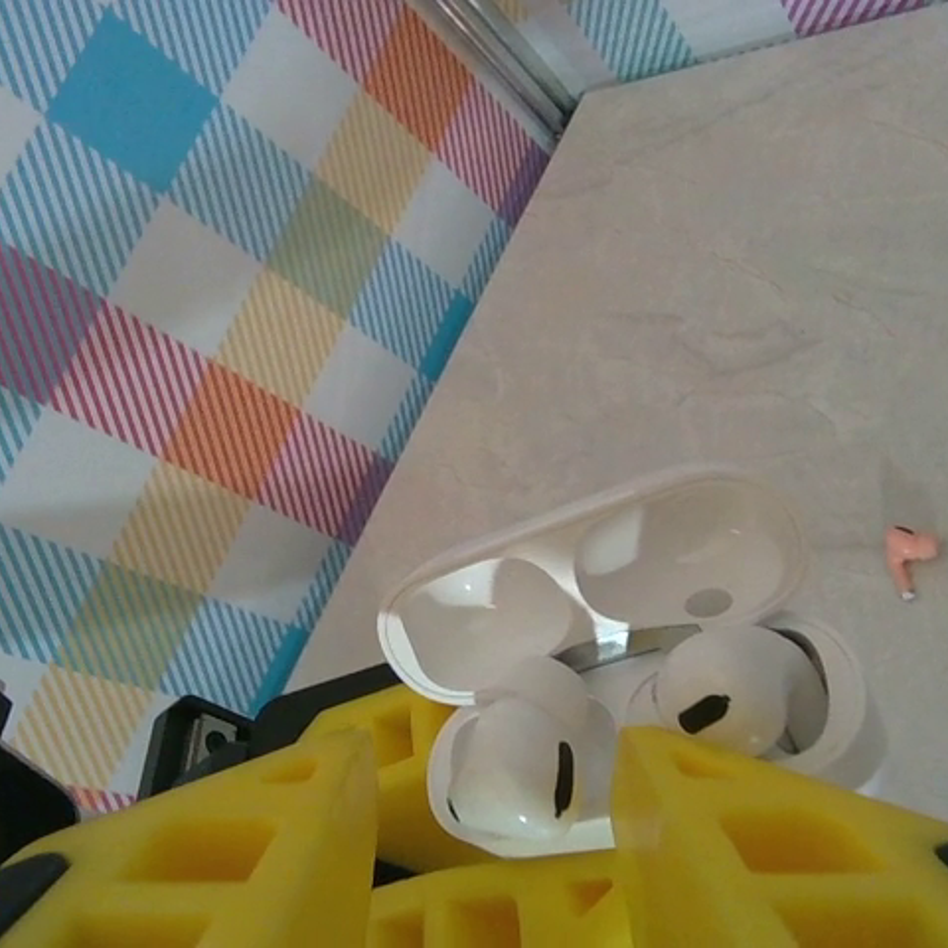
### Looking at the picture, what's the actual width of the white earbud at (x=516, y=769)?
about 0.016 metres

